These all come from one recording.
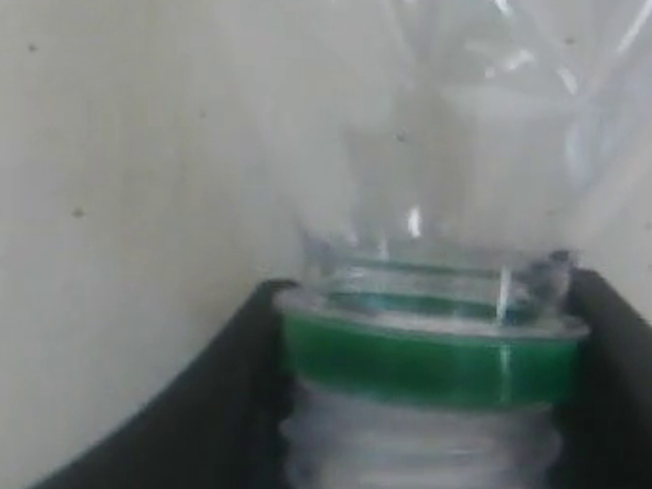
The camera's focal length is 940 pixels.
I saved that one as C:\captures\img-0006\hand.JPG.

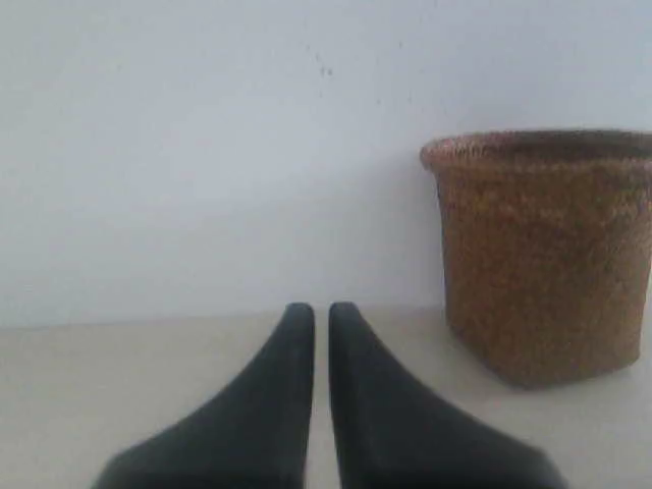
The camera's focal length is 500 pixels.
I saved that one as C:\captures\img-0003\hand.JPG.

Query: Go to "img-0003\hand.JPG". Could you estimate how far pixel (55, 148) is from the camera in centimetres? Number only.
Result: 62.8
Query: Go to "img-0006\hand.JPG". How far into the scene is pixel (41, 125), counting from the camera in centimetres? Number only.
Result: 13.0
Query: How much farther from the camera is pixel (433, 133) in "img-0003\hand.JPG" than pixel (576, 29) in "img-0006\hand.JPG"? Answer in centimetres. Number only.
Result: 52.1
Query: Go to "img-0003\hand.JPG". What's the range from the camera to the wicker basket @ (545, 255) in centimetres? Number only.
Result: 47.3
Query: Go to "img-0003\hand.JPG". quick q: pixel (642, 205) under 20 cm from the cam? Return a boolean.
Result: False
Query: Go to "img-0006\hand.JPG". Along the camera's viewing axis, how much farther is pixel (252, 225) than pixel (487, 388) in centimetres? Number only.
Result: 3.1
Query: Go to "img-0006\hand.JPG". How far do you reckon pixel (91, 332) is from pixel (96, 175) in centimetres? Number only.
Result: 2.1
